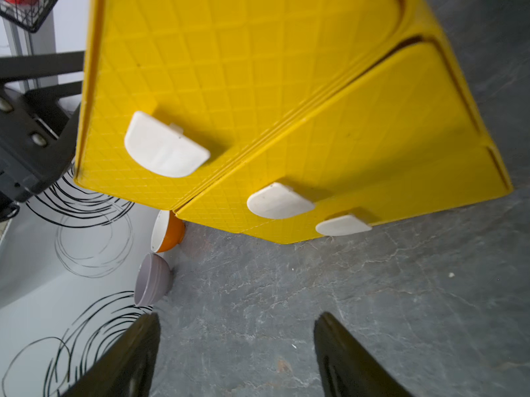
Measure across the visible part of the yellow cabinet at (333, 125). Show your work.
Actual size ≈ 17.3 cm
Opposite edges: (78, 125), (484, 125)
Size in the image = 484 − 78 = 406 px
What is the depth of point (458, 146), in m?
0.097
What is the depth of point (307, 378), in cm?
20.9
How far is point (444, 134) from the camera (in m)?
0.091
